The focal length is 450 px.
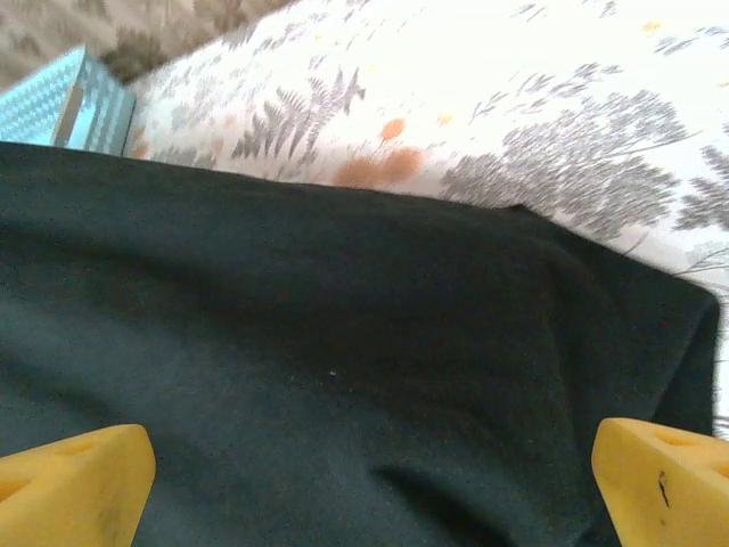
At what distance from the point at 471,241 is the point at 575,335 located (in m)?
0.075

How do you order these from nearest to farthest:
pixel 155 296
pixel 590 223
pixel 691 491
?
pixel 691 491
pixel 155 296
pixel 590 223

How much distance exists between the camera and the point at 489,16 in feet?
1.198

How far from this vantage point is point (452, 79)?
35.9 cm

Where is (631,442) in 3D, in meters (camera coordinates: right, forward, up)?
(0.049, 0.082, -0.031)

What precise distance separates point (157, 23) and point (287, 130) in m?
0.295

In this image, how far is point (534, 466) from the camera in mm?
182

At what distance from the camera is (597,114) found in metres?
0.292

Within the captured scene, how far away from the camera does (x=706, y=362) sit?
0.218 metres

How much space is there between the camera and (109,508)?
8.0 centimetres

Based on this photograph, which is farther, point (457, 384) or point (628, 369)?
point (628, 369)

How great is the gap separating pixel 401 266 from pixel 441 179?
0.438ft

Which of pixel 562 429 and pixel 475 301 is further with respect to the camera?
pixel 475 301

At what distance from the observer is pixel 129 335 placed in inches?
7.06

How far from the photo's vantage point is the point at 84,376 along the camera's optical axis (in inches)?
7.03

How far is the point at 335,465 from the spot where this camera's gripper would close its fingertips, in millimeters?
83

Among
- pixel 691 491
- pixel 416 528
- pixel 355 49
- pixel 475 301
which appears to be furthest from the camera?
pixel 355 49

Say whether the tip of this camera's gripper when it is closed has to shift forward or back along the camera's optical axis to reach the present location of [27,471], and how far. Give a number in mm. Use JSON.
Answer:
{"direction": "back", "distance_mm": 22}

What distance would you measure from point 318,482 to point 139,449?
0.092 metres

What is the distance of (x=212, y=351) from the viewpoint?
17.8 centimetres

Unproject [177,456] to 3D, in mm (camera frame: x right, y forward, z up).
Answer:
(-73, 169, -70)

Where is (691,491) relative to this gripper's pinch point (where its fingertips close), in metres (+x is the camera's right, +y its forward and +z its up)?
(0.048, -0.026, 0.002)

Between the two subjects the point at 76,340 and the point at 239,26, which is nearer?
the point at 76,340

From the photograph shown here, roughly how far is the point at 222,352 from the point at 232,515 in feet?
0.200

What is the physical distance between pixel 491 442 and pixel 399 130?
26.5 centimetres

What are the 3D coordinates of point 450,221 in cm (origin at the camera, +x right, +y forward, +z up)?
(4.5, 24.3, 2.8)

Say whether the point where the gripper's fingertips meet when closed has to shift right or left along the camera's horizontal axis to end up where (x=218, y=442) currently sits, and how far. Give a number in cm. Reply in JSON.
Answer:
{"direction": "left", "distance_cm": 5.8}
